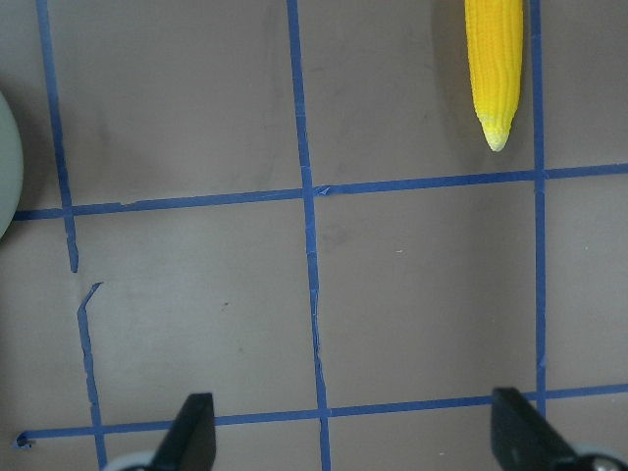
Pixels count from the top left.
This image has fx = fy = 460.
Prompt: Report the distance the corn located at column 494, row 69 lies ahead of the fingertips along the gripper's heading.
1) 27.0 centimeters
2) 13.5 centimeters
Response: 1) 27.0 centimeters

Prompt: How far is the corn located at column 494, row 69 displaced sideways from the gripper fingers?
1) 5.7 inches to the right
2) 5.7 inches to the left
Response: 1) 5.7 inches to the right

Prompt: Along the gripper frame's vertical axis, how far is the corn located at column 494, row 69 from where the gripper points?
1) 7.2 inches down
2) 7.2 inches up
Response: 2) 7.2 inches up

